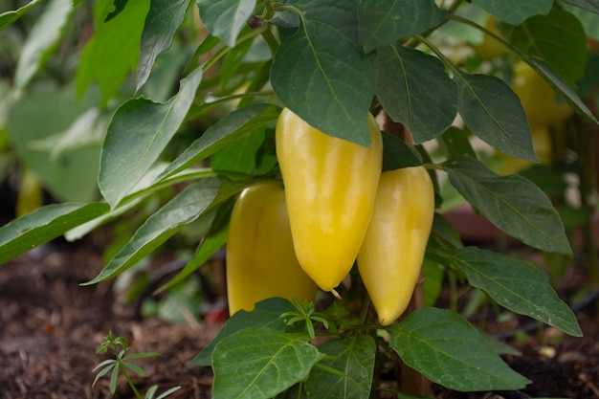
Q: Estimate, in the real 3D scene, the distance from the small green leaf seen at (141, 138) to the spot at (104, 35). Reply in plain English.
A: I get 30.4 centimeters.
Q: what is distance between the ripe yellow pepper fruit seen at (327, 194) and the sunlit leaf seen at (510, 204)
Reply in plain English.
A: Around 16.4 centimeters, point to point.
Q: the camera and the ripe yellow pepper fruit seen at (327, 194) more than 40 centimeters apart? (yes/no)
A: yes
